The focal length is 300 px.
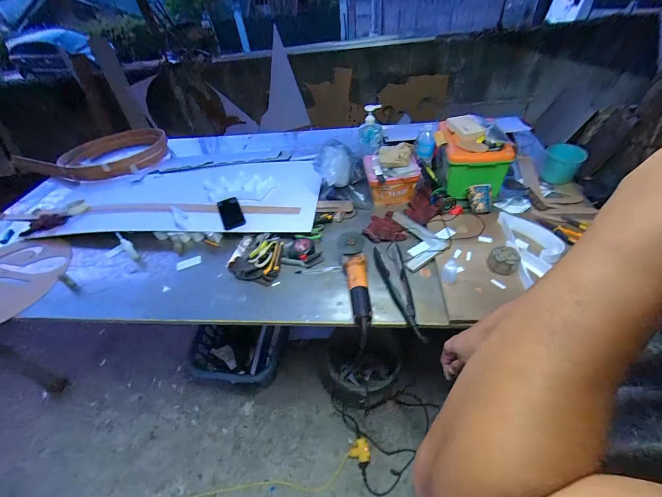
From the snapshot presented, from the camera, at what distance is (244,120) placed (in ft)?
7.56

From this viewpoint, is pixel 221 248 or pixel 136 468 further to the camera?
pixel 136 468

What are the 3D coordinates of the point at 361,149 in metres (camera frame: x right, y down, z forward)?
(0.124, -0.397, 1.228)

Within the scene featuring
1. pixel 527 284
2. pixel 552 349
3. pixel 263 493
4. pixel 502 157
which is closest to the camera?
pixel 552 349

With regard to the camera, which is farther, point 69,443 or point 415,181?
point 69,443

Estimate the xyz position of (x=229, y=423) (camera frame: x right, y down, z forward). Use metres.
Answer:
(-0.447, 0.768, 1.341)

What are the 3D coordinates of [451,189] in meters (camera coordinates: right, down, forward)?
(0.423, -0.206, 1.073)

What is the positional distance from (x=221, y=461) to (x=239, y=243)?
92.2 centimetres

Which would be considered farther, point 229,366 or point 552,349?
point 229,366

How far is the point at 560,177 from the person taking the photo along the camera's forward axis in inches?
44.54

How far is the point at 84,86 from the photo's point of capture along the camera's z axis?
6.607 ft

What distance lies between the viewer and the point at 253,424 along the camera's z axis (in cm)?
133.1

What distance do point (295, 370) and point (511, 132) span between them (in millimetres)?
1464

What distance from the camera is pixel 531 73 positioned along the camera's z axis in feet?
6.66

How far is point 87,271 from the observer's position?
41.05 inches

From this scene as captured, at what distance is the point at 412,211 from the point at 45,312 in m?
1.20

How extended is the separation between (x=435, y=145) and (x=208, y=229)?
897 mm

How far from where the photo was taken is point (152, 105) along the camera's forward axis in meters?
2.18

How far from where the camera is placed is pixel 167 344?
165.5 centimetres

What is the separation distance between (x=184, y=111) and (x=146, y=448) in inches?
82.50

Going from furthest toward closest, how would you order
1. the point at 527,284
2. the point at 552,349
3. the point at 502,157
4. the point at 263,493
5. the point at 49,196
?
the point at 49,196 > the point at 263,493 > the point at 502,157 > the point at 527,284 > the point at 552,349

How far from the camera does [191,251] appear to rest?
107.9 cm

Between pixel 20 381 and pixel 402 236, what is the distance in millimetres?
1865
